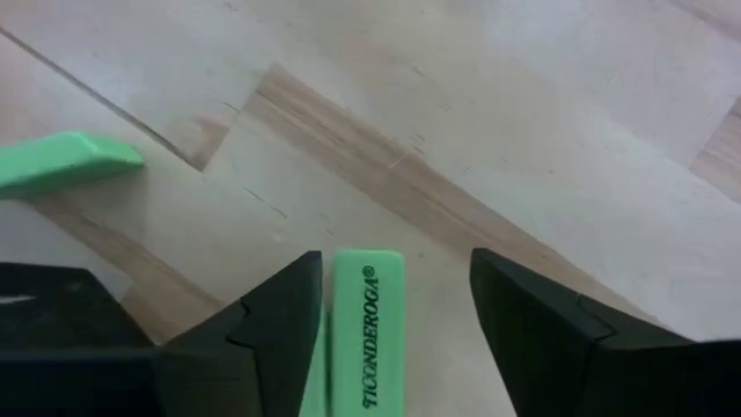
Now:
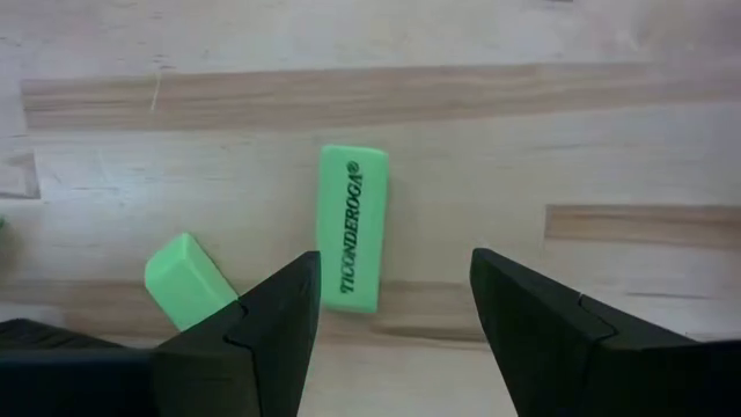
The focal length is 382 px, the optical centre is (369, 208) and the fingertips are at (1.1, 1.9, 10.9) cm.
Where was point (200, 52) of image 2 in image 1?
[463, 165]
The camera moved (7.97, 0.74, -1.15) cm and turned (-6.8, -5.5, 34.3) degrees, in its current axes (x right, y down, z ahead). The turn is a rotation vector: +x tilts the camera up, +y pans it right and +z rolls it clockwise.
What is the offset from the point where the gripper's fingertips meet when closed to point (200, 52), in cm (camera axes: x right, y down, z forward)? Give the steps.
In image 1: (463, 165)
Lens distortion: small
With the camera's turn undone = (463, 165) rotated by (6.8, 5.5, -34.3) degrees = (447, 60)
Disparity in x = 447 - 200 = 247 px
Pixels from centre = 447 - 369 = 78 px
Depth = (focal length * move right - pixels from centre * move ahead) / disparity = (382 * 7.97 - 78 * (-1.15)) / 247 = (3044.54 - (-89.7)) / 247 = 3134.24 / 247 = 12.7 cm
Right of the camera = (x - centre x) * depth / focal length = (200 - 369) * 12.7 / 382 = -5.6 cm
Down from the camera = (y - centre y) * depth / focal length = (52 - 208) * 12.7 / 382 = -5.2 cm
Offset = (right, down, depth) - fingertips = (-5.6, -5.2, 12.7) - (1.1, 1.9, 10.9) = (-6.7, -7.1, 1.8) cm
Would the fingertips close on that exact spot? no
